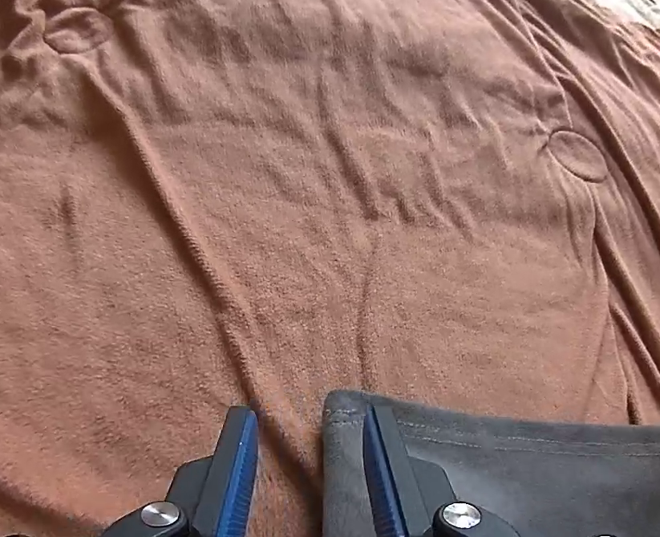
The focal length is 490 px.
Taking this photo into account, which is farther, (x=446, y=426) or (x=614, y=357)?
(x=614, y=357)

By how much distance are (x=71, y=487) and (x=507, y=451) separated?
19.9cm

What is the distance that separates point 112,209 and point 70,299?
6.0 cm

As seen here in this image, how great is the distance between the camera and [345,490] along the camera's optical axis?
188mm

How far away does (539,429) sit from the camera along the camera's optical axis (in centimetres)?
22.8

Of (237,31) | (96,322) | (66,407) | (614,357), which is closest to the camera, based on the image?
(66,407)

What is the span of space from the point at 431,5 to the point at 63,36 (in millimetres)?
351

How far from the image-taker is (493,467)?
0.21m

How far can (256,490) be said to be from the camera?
0.19 metres

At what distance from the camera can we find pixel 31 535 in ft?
0.49

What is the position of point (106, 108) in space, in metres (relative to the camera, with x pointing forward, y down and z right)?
(0.286, -0.106, -0.144)

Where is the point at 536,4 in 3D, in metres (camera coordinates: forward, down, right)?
(0.528, -0.338, 0.266)

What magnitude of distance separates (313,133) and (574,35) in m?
0.43

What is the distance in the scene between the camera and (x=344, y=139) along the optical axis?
1.051ft

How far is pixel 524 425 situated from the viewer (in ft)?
0.75

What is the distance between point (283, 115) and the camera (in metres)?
0.32

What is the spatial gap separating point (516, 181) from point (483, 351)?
0.15m

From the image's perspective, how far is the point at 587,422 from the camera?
0.25m

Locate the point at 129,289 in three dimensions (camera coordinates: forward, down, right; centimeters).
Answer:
(22.9, 1.0, -9.8)

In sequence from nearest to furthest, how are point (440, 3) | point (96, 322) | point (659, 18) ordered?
point (96, 322) < point (440, 3) < point (659, 18)

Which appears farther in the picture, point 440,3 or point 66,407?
point 440,3

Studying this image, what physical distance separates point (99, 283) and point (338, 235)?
133 millimetres

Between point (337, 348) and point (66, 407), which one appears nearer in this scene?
point (66, 407)
